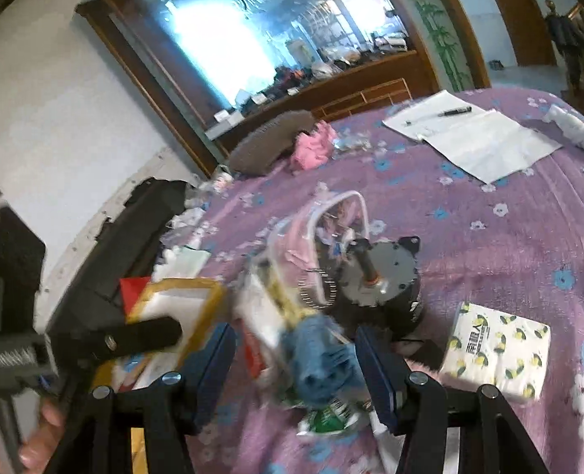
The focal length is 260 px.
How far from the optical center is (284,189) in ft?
1.516

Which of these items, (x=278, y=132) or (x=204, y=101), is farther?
(x=204, y=101)

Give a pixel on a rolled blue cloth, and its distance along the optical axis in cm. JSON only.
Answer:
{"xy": [323, 358], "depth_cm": 11.9}

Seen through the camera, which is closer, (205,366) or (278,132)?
(205,366)

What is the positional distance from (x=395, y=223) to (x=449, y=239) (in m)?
0.067

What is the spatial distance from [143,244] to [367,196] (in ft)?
4.114

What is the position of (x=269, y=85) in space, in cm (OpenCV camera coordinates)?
(-11.9, -82.3, 121.2)

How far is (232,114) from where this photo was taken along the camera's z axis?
49.72 inches

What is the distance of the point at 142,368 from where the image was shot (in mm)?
259

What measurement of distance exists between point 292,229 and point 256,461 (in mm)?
183

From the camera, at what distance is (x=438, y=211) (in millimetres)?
242

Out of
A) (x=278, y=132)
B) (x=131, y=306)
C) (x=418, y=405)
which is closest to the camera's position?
(x=418, y=405)

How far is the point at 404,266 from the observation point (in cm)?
16.0

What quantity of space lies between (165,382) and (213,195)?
125.3cm

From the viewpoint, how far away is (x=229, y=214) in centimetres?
52.8

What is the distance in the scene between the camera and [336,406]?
0.141 m

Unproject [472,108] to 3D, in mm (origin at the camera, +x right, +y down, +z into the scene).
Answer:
(346, -261, 364)

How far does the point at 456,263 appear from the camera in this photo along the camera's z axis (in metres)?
0.189
